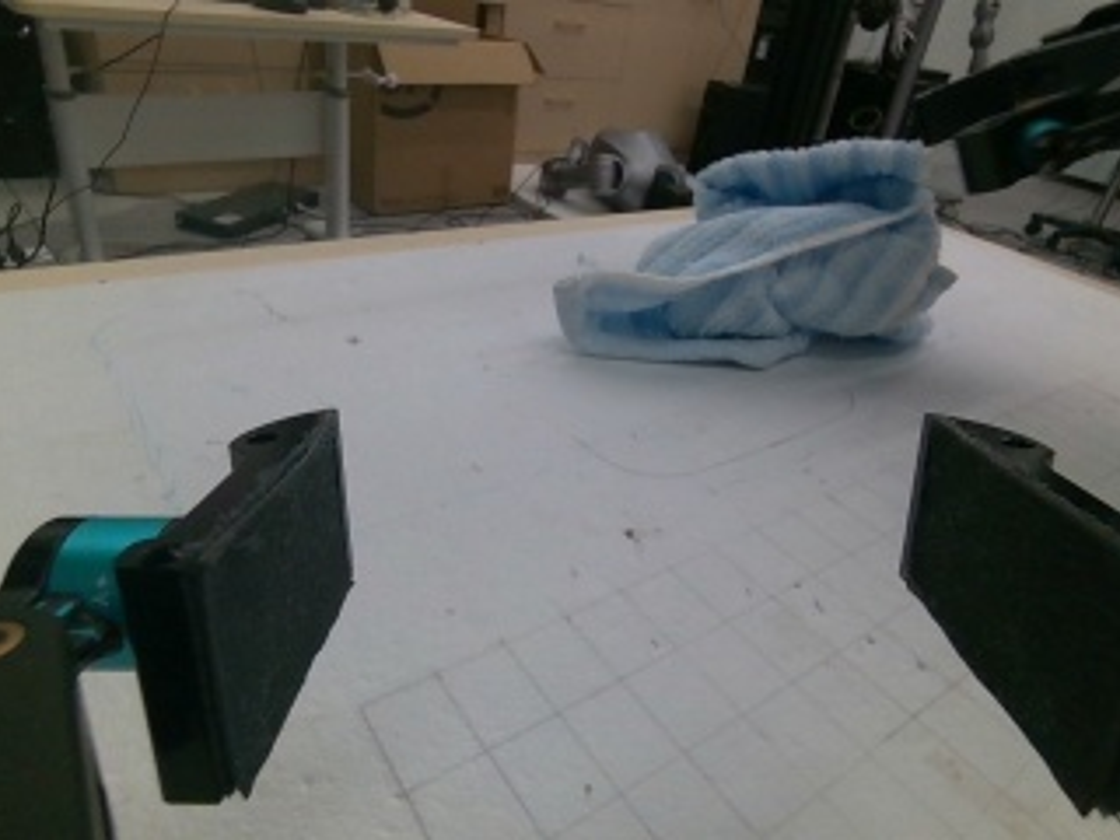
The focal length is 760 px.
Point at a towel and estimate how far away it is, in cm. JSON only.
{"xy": [789, 271], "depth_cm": 34.2}
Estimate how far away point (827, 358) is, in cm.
37.6
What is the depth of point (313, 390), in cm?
28.7
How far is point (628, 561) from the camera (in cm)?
22.8
